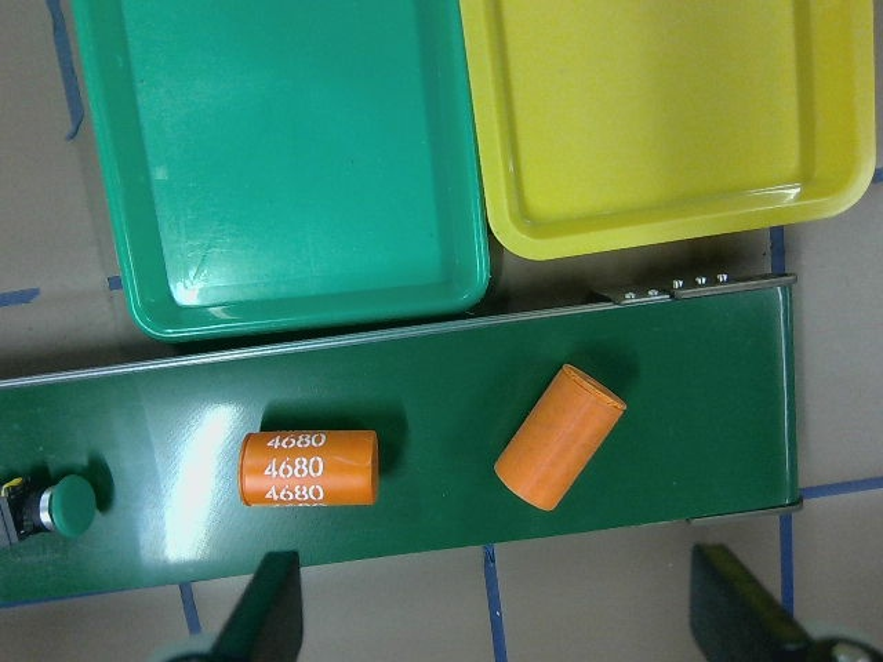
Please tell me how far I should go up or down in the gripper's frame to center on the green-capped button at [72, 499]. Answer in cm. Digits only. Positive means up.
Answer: -8
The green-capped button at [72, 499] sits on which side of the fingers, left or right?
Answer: left
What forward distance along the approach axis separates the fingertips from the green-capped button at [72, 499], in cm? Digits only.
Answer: 24
